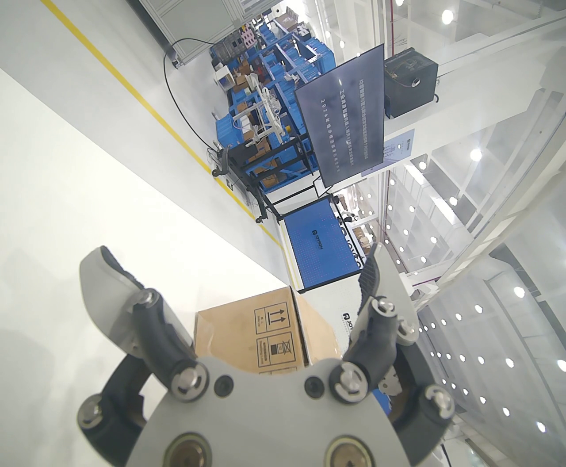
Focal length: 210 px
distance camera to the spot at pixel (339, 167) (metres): 2.63
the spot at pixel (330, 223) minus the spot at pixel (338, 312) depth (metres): 0.67
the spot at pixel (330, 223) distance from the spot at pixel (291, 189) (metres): 0.88
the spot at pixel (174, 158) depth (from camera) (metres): 1.66
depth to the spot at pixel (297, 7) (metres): 4.56
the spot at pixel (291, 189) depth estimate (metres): 3.62
